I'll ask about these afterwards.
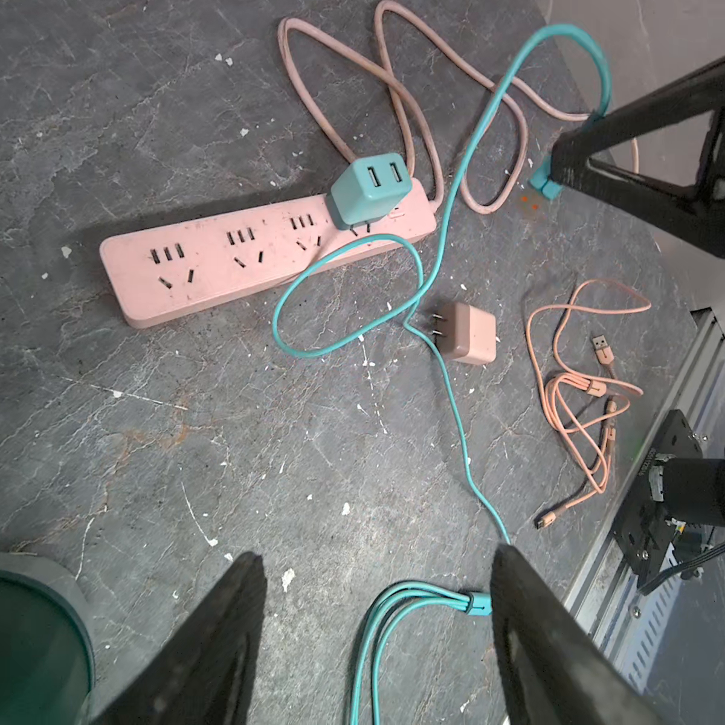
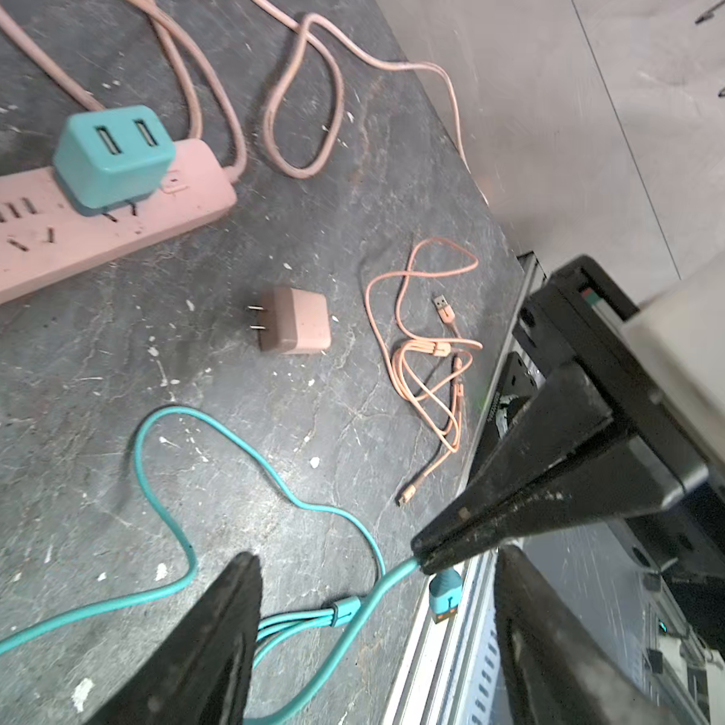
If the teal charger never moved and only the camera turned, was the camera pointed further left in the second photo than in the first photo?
no
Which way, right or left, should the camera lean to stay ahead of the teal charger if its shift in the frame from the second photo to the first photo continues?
right
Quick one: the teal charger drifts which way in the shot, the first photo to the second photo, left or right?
left
